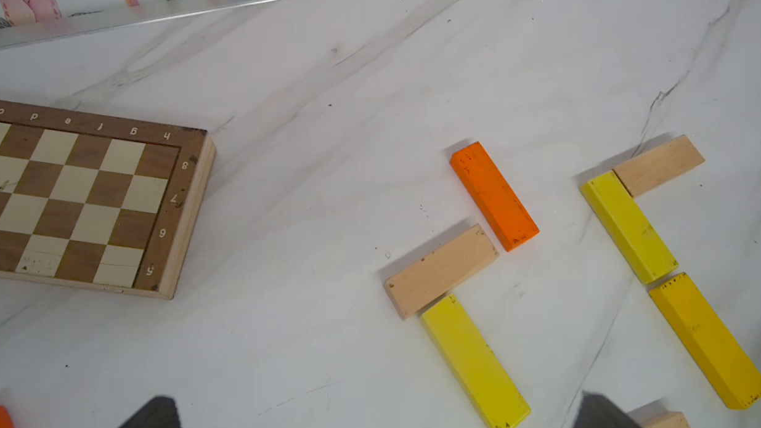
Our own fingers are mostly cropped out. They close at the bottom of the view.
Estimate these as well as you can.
> The yellow plank @ (485, 382) is on the left or the right of the end effector?
Right
> How far in front of the tool tip does the yellow plank @ (485, 382) sit along the gripper's pointing direction, ignoring sideways offset? Measure in inches. Spell it out.
Five inches
